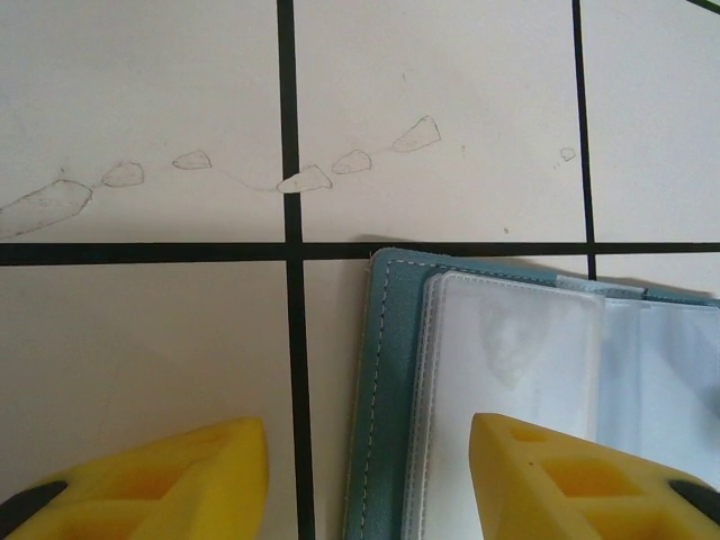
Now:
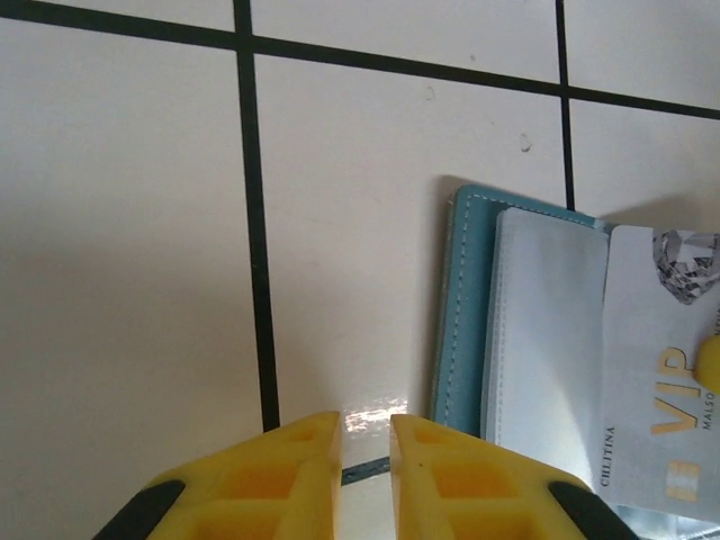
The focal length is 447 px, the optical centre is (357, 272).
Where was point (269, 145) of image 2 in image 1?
[315, 349]
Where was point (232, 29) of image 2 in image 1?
[283, 240]
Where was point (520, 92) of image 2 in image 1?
[550, 257]
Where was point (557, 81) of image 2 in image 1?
[584, 240]
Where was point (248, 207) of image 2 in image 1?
[294, 413]
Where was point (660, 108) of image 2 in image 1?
[679, 249]
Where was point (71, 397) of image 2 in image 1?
out of view
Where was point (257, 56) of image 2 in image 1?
[305, 263]
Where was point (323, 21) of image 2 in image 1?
[368, 218]
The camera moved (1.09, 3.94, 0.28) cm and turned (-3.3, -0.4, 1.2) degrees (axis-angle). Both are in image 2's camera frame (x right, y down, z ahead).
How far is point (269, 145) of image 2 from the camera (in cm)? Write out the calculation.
Same point in image 1: (315, 349)
Lens distortion: small
Without the rotation = (315, 349) rotated by (3.3, 0.4, -1.2) degrees = (320, 324)
Parallax in y = 324 - 145 = 179 px
Pixels from centre = 324 - 272 = 52 px
Depth = (focal length × move down - pixels from centre × move ahead) / parallax = (447 × 3.94 - 52 × 0.28) / 179 = (1761.18 - 14.56) / 179 = 1746.62 / 179 = 9.8 cm
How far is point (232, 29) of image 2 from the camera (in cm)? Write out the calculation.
Same point in image 1: (283, 240)
Lens distortion: small
Without the rotation = (283, 240) rotated by (3.3, 0.4, -1.2) degrees = (285, 216)
Parallax in y = 216 - 29 = 187 px
Pixels from centre = 216 - 272 = -56 px
Depth = (focal length × move down - pixels from centre × move ahead) / parallax = (447 × 3.94 - (-56) × 0.28) / 187 = (1761.18 - (-15.68)) / 187 = 1776.86 / 187 = 9.5 cm
